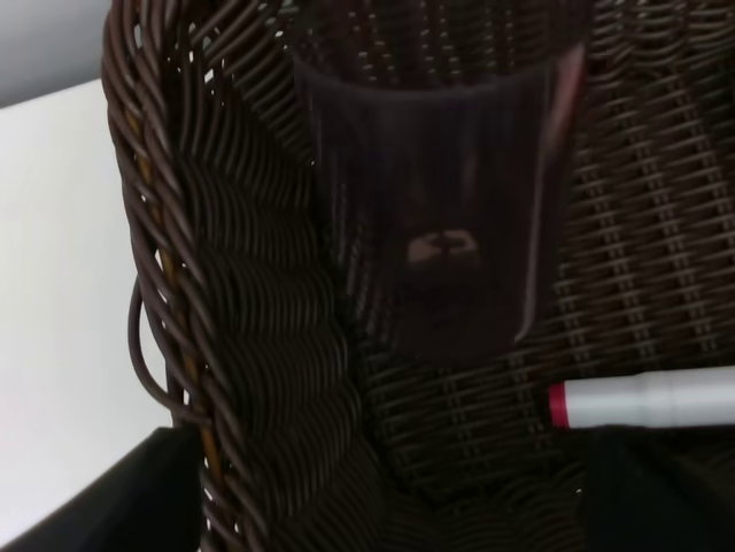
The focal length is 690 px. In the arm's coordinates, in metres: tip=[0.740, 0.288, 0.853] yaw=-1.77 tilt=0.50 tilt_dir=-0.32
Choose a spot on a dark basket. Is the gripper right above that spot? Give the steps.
Dark basket: at (425, 460)
Spot straight below the gripper: (361, 399)
Gap right in the image ≈ 0.022 m
Gap up in the image ≈ -0.021 m
Image right, in the arm's axes = (cos(yaw), sin(yaw)) = (cos(-1.77), sin(-1.77)) = (-0.198, -0.980)
Image up, in the arm's axes = (-sin(yaw), cos(yaw)) = (0.980, -0.198)
Move = gap right × image right + gap up × image up = 0.022 × (-0.198, -0.980) + (-0.021) × (0.980, -0.198) = (-0.025, -0.017) m
New position = tip + move = (0.740, 0.288) + (-0.025, -0.017) = (0.715, 0.271) m
Distance to move = √((-0.025)² + (-0.017)²) = 0.030 m
Lined up (within 0.02 m)? 0.030 ≥ 0.02, so no
